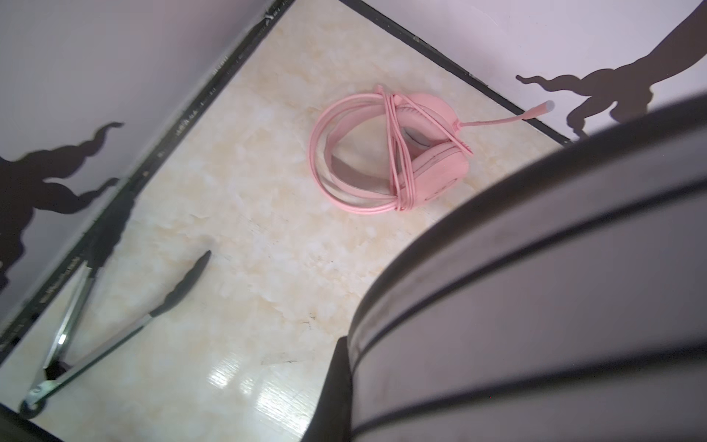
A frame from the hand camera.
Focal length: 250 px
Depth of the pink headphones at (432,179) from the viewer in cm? ~31.3 centimetres
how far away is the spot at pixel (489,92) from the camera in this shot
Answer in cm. ~47.8 centimetres
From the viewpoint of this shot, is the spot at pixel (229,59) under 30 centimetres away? no
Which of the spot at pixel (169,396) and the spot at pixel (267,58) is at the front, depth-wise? the spot at pixel (169,396)
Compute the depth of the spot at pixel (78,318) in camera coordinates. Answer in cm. ~30.1 centimetres
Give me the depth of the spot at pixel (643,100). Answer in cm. ~39.2 centimetres
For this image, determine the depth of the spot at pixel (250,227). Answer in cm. ~35.7 centimetres
